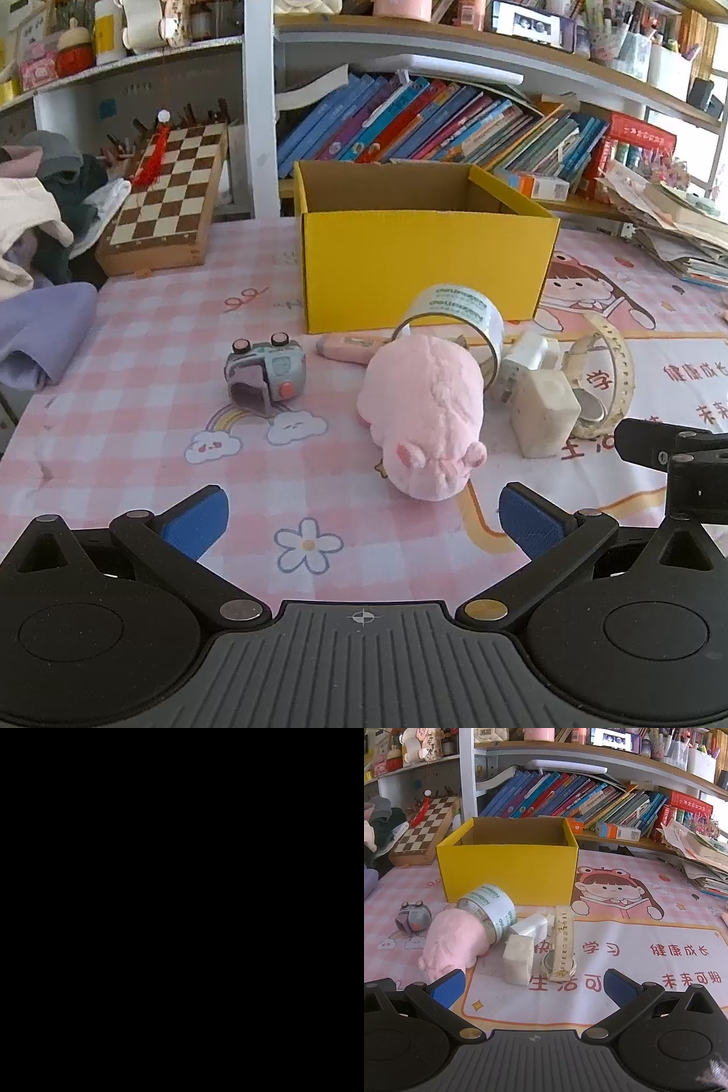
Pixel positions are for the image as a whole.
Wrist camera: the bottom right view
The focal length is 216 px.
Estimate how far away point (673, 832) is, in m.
0.546
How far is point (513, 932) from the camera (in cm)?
28.5
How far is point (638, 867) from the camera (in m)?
0.548
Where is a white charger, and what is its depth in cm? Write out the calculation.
Position in the image: (531, 927)
Edge pixels: (524, 918), (538, 943)
Apparent size = sqrt((538 - 524)**2 + (943 - 918)**2) = 29 px
Actual size ~ 4.2 cm
Distance = focal length * actual size / apparent size = 216 * 4.2 / 29 = 31.3 cm
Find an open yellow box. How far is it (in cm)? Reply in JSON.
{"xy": [509, 869], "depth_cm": 34.5}
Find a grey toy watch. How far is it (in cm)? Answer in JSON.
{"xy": [414, 918], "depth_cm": 30.9}
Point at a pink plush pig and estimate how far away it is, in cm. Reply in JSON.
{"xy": [452, 947], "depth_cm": 23.1}
